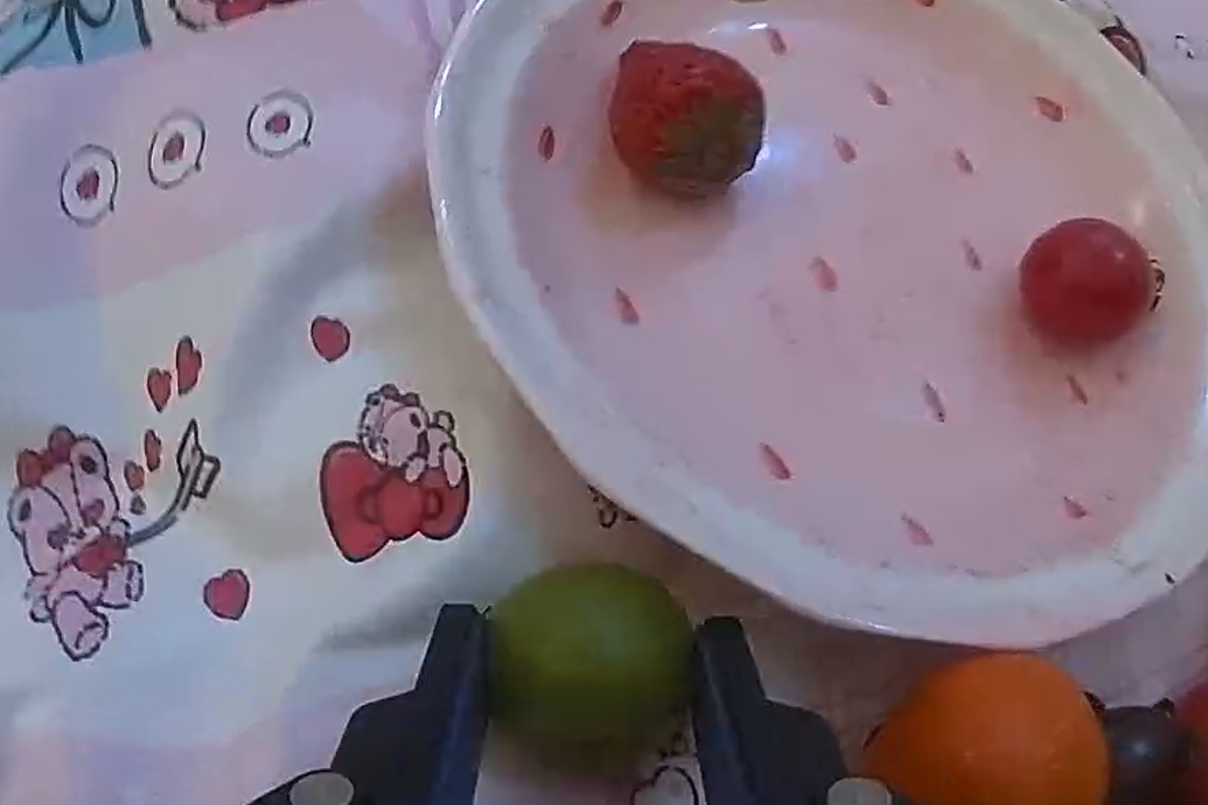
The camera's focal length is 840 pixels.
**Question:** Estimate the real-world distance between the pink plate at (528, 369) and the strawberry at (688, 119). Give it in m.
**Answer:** 0.065 metres

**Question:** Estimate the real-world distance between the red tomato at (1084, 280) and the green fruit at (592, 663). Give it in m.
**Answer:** 0.134 metres

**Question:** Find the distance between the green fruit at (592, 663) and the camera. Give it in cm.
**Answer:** 11.1 centimetres

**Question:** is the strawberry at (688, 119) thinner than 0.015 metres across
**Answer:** no

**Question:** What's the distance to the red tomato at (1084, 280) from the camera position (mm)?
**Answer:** 159 millimetres

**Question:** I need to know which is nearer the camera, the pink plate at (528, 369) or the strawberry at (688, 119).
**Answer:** the pink plate

